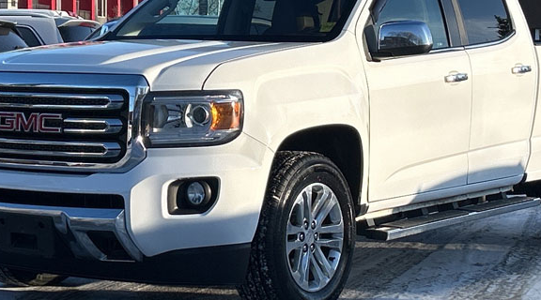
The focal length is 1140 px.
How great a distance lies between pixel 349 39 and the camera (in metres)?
6.11

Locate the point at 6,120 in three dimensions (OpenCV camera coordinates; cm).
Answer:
(-127, -14, 547)

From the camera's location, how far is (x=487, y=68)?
7.12m

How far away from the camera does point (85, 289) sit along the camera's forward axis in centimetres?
654

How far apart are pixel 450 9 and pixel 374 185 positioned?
60.4 inches

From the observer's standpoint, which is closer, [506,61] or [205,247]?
[205,247]

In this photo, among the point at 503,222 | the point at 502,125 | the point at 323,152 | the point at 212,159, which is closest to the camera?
the point at 212,159

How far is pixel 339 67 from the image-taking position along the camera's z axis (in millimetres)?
5922

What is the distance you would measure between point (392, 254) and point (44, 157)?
3088 millimetres

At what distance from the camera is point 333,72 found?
5.87 metres

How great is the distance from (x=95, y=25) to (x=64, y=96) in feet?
36.3

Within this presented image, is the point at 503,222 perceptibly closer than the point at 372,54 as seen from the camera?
No

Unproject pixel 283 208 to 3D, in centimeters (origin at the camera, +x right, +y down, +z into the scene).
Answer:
(6, 28, 547)

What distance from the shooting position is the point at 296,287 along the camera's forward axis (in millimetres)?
5558

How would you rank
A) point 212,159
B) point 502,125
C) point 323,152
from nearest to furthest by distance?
point 212,159
point 323,152
point 502,125

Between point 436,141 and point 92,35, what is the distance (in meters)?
2.26

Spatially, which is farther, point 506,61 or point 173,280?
point 506,61

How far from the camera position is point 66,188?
5.22 metres

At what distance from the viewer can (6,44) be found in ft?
42.7

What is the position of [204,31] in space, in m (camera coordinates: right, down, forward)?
(-0.39, -0.70, 6.69)

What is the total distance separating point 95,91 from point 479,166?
281cm

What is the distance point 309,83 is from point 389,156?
80cm

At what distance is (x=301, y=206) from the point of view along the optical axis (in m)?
5.65
